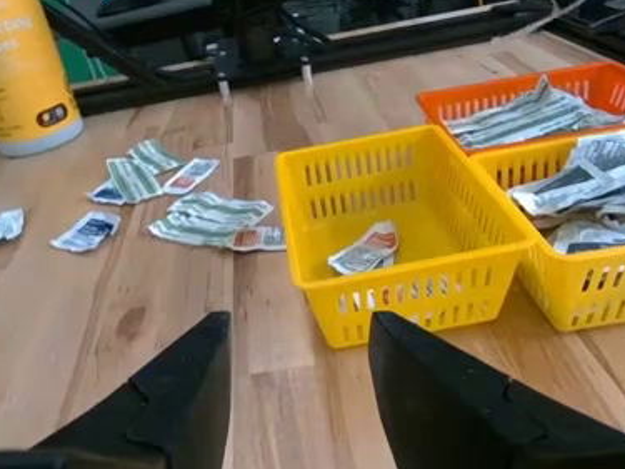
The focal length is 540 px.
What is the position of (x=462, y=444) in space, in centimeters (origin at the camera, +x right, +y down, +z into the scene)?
(1.9, 2.7, 7.1)

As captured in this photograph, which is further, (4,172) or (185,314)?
(4,172)

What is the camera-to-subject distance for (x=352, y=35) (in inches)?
30.29

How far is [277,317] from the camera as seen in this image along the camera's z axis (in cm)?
32.1

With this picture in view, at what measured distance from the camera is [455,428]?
73 millimetres

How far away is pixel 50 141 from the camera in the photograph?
0.601m

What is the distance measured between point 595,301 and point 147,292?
25.8 centimetres

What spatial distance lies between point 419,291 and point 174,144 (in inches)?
14.91

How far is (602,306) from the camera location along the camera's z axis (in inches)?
10.70

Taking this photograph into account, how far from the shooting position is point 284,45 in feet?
2.354

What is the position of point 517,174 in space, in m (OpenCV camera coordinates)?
(0.123, -0.036, 0.346)

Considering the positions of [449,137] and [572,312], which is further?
[449,137]

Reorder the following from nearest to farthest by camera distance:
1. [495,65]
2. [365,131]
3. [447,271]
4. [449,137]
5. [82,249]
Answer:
[447,271], [449,137], [82,249], [365,131], [495,65]

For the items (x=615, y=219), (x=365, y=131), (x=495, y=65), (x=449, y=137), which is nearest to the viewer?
(x=615, y=219)

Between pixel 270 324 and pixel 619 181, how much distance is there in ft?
0.675

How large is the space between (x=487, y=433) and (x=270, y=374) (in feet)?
0.751

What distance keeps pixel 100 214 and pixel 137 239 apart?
2.47 inches

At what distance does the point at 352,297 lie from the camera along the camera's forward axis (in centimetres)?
26.4

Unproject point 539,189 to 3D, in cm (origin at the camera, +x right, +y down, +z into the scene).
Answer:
(12.8, -2.6, 32.7)

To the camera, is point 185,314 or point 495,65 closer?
point 185,314

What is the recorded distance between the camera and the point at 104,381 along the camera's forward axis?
29.1 centimetres

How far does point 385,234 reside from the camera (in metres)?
0.368

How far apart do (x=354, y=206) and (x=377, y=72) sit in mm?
328
